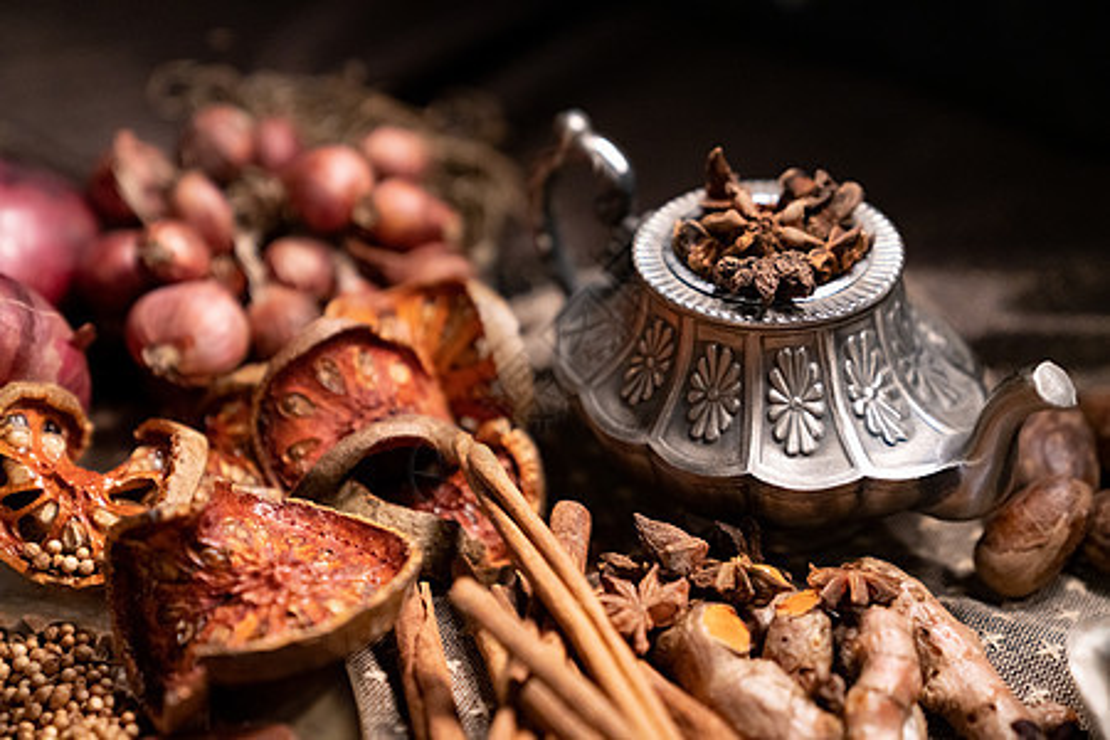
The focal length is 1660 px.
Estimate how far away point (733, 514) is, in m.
0.486
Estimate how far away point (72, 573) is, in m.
0.472
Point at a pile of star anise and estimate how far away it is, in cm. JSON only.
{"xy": [773, 235], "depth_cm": 48.0}
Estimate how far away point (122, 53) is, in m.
0.694
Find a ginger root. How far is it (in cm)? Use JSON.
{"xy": [805, 645], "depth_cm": 43.6}
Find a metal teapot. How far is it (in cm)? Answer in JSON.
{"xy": [775, 373], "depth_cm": 47.3}
